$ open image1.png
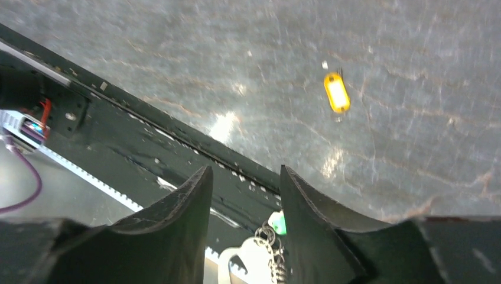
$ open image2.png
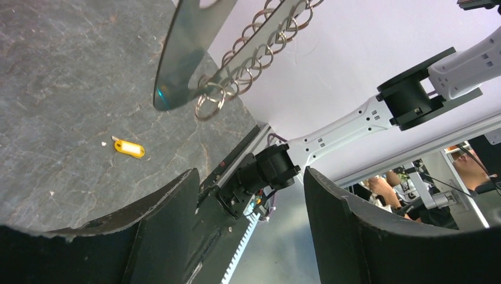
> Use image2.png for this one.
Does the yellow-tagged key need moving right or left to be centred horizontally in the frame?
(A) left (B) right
B
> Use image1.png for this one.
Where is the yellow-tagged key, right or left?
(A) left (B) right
B
